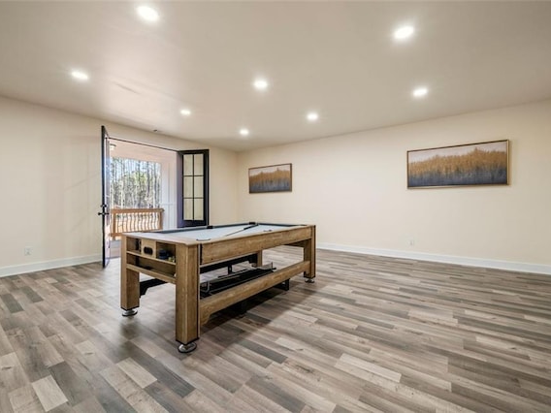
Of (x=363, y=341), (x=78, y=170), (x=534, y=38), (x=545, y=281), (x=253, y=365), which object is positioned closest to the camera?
(x=253, y=365)

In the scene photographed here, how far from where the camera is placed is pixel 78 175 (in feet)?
13.1

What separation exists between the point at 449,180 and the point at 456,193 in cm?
24

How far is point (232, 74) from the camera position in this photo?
2.75 metres

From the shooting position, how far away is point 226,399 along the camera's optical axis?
4.07 ft

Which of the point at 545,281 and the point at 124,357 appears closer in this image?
the point at 124,357

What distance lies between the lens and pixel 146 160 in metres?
7.16

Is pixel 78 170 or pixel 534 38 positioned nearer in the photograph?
pixel 534 38

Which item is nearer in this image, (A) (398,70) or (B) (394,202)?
(A) (398,70)

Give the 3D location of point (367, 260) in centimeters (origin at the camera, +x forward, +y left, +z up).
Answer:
(435, -167, -98)

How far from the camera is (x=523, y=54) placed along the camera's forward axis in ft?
7.84

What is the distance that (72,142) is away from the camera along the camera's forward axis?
392 centimetres

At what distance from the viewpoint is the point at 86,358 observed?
1.57m

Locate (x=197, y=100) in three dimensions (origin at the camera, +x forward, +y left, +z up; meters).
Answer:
(3.47, 1.15, 1.56)

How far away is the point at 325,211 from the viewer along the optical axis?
5486mm

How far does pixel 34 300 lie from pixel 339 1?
13.0 feet

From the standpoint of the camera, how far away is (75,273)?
343cm

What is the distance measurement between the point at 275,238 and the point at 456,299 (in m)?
2.07

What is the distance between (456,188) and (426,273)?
1.65 metres

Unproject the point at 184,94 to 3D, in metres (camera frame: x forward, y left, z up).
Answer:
(3.28, 1.26, 1.55)

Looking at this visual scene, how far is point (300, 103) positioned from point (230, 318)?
3.06 m

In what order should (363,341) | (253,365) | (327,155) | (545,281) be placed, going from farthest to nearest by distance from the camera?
1. (327,155)
2. (545,281)
3. (363,341)
4. (253,365)

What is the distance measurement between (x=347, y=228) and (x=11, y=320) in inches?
197
